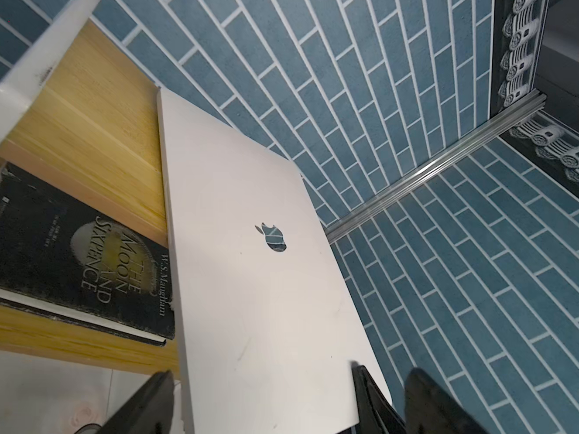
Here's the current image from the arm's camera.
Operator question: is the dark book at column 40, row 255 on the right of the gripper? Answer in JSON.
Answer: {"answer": false}
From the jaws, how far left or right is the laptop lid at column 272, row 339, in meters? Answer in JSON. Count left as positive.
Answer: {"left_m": 0.011}
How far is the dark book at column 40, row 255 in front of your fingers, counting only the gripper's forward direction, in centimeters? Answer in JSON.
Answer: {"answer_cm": 16.9}
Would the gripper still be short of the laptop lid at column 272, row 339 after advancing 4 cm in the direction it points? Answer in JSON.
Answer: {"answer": true}
